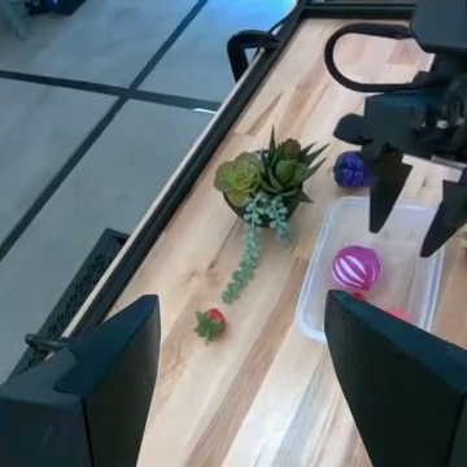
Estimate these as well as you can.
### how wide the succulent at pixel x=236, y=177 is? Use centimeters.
5.8 centimeters.

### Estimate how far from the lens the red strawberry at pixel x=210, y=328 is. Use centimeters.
47.8 centimeters.

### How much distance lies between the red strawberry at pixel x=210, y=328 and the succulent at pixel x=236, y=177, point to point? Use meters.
0.184 meters.

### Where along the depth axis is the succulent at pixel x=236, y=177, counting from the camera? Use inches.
20.3 inches.

